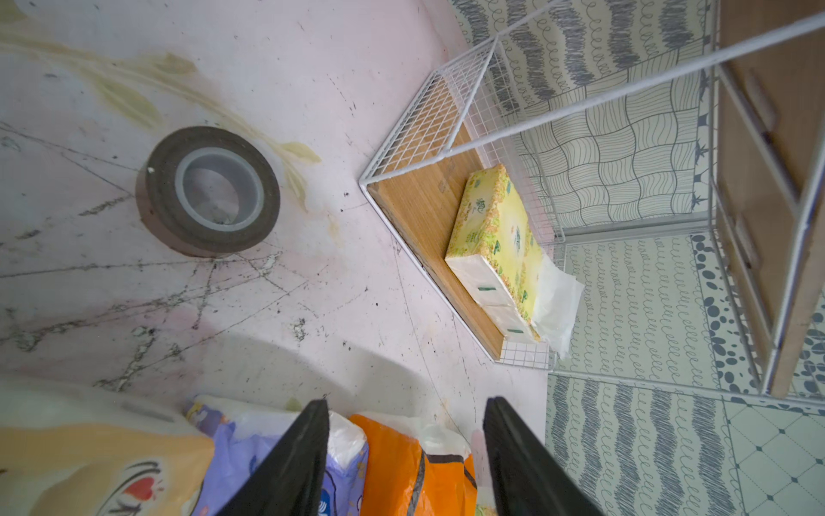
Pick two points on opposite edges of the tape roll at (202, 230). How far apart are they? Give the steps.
Actual span ≈ 5.7 cm
Opposite edges: (200, 126), (215, 255)
Span in pixels = √((215 − 200)² + (255 − 126)²) = 130 px
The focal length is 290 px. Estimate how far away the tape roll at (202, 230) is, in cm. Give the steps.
Depth = focal length × actual span / span in pixels = 290 × 5.7 / 130 = 12.7 cm
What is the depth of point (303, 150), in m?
0.20
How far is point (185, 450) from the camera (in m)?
0.10
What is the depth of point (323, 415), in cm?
9.0
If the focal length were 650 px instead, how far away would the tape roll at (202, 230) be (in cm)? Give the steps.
Depth = focal length × actual span / span in pixels = 650 × 5.7 / 130 = 28.5 cm
